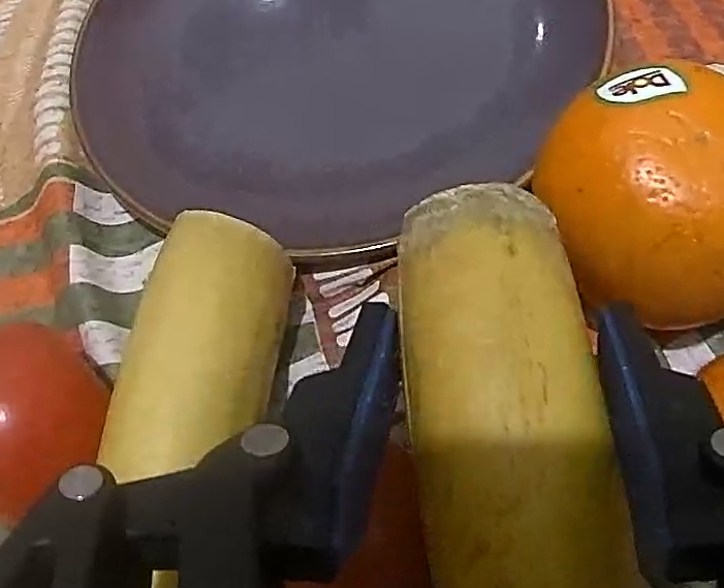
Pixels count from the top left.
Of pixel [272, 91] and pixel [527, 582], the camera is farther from pixel [272, 91].
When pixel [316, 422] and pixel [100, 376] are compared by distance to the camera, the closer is pixel [316, 422].
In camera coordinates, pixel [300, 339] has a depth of 16.4 centimetres.
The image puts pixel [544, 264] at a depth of 11.0 centimetres.
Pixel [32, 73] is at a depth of 22.6 centimetres.
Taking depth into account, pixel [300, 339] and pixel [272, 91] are 9.1 centimetres apart.
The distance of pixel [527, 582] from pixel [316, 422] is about 3.8 centimetres.
